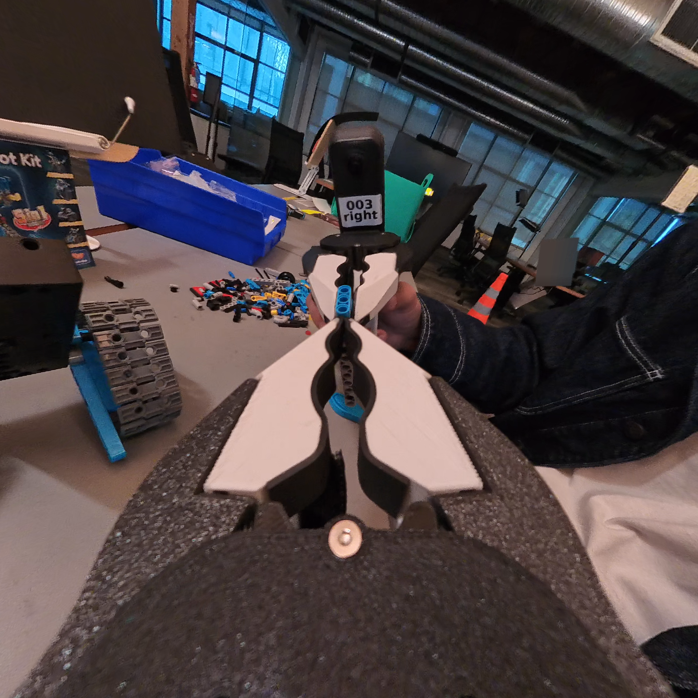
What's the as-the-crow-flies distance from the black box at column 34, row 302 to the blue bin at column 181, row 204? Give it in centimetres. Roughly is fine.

approx. 44 cm

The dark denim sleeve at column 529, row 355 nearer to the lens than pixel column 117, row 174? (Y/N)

Y

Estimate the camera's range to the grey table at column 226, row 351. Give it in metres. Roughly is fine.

approx. 0.33 m

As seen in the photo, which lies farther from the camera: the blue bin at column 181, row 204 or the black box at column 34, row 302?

the blue bin

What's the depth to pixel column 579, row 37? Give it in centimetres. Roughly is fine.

approx. 268 cm

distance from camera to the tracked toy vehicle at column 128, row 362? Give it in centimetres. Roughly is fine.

approx. 19 cm

